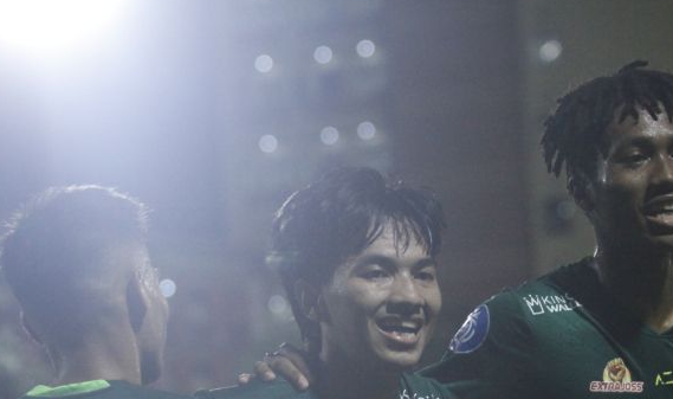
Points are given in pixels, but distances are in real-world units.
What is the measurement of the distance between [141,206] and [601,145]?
5.46ft

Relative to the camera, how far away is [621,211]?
5617mm

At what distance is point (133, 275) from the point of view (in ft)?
15.3

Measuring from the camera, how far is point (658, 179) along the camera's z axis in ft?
18.3

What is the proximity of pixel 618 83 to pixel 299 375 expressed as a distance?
1573 millimetres

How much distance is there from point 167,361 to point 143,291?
71782mm

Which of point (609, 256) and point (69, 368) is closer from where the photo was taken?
point (69, 368)

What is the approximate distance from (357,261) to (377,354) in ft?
0.99

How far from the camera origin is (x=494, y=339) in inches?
221

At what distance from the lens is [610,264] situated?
573cm

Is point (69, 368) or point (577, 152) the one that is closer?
point (69, 368)

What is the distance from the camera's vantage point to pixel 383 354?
4.99 m

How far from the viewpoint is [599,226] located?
576cm

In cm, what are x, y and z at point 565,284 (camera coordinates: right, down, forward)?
(76, 28, 577)

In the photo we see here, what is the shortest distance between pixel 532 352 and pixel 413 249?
27.2 inches

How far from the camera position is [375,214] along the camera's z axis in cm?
517

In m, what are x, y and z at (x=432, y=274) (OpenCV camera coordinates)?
(0.29, 0.22, 5.20)

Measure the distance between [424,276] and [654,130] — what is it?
3.40 feet

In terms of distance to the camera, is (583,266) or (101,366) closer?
(101,366)

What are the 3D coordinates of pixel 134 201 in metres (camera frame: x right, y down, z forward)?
(-0.56, 0.01, 4.89)

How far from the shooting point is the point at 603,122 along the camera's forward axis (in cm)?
573
